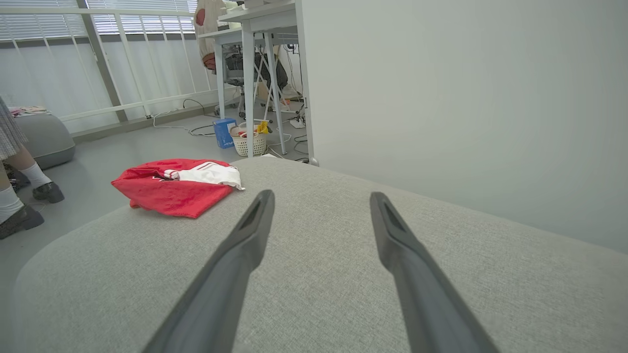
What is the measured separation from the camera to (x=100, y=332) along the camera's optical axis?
0.756 ft

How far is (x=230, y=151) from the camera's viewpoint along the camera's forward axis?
67.52 inches

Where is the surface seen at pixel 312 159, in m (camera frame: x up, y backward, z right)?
(0.059, -0.879, -0.004)

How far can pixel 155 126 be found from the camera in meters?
2.56

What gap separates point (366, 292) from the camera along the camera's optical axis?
0.23 m

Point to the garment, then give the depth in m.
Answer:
[171,193], 0.379 m

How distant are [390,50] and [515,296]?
1.694 feet

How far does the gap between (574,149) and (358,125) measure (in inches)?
17.50

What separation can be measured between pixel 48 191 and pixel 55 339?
148.0cm

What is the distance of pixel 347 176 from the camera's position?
496 millimetres

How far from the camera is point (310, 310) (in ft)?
0.73

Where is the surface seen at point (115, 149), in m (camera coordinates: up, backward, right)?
(0.218, -1.965, -1.650)

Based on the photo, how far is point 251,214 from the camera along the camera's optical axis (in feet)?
0.31

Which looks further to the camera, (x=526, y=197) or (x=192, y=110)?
(x=192, y=110)

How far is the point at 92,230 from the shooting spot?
386 millimetres

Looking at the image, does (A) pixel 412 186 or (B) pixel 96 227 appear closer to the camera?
(B) pixel 96 227

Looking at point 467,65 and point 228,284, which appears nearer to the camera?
point 228,284

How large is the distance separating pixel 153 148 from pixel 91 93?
1.08m
